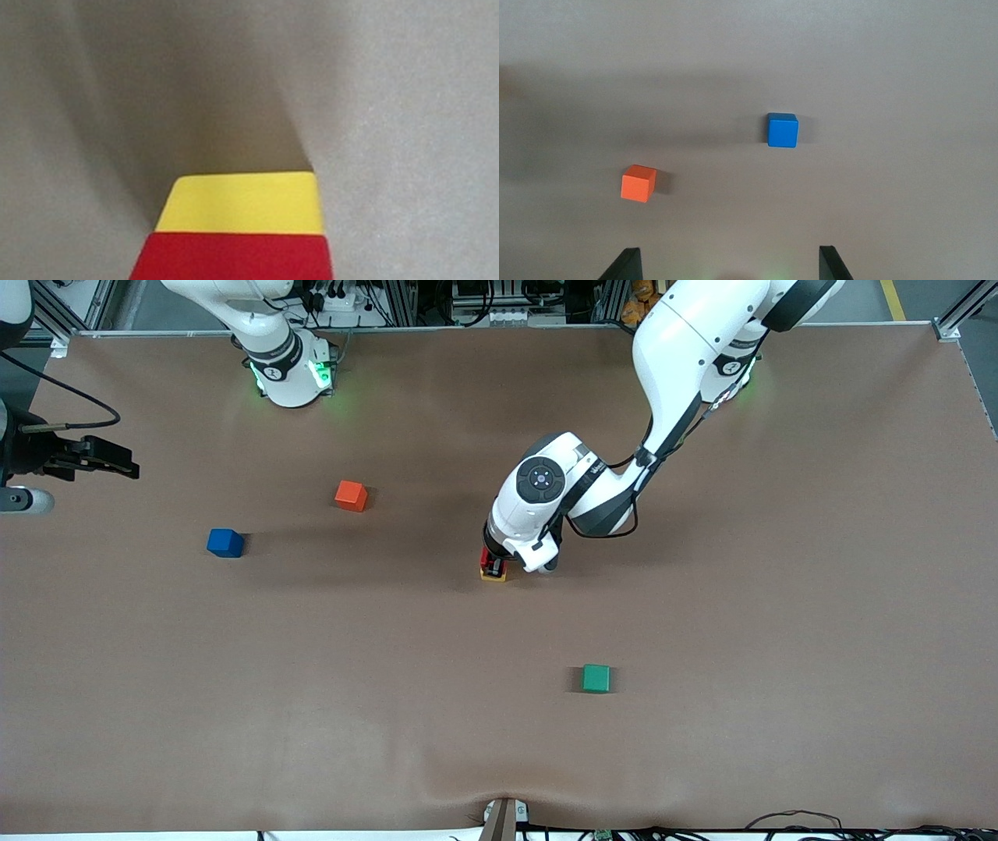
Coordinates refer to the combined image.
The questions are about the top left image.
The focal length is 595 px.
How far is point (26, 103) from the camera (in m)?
0.195
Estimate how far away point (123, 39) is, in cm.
18.6
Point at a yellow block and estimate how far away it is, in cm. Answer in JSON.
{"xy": [239, 205], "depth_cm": 17.6}
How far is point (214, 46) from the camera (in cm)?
18.6
